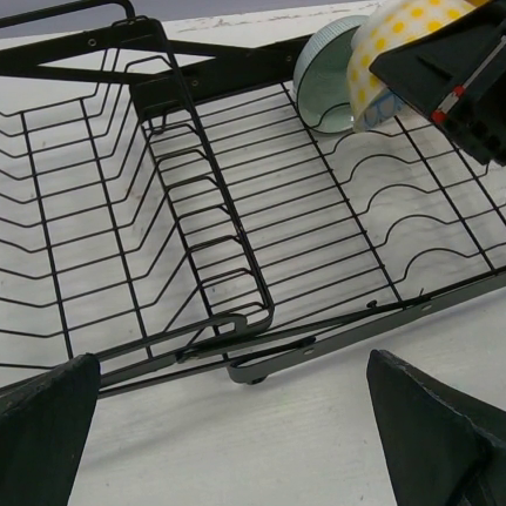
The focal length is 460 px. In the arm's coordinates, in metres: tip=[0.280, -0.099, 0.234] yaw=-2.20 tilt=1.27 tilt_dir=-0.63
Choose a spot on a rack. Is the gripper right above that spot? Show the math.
Rack: pixel (96, 196)
Spot straight below the gripper: (242, 434)
Gap right in the image: about -0.141 m
Gap up in the image: about 0.214 m
Image right, in the arm's axes = (cos(yaw), sin(yaw)) = (cos(-2.20), sin(-2.20)) = (-0.589, -0.808)
Image up, in the arm's axes = (-sin(yaw), cos(yaw)) = (0.808, -0.589)
Move = gap right * image right + gap up * image up = -0.141 * (-0.589, -0.808) + 0.214 * (0.808, -0.589) = (0.256, -0.012) m
New position = tip + move = (0.280, -0.099) + (0.256, -0.012) = (0.536, -0.111) m
Length of the move = sqrt(0.256^2 + (-0.012)^2) = 0.256 m
Lined up (within 0.02 m)? 0.256 >= 0.02, so no
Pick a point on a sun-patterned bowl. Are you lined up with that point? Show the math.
Sun-patterned bowl: pixel (405, 20)
Spot straight below the gripper: (242, 434)
Gap right in the image: about 0.108 m
Gap up in the image: about 0.246 m
Image right, in the arm's axes = (cos(yaw), sin(yaw)) = (cos(-2.20), sin(-2.20)) = (-0.589, -0.808)
Image up, in the arm's axes = (-sin(yaw), cos(yaw)) = (0.808, -0.589)
Move = gap right * image right + gap up * image up = 0.108 * (-0.589, -0.808) + 0.246 * (0.808, -0.589) = (0.135, -0.232) m
New position = tip + move = (0.280, -0.099) + (0.135, -0.232) = (0.415, -0.331) m
Length of the move = sqrt(0.135^2 + (-0.232)^2) = 0.268 m
Lined up (within 0.02 m)? 0.268 >= 0.02, so no
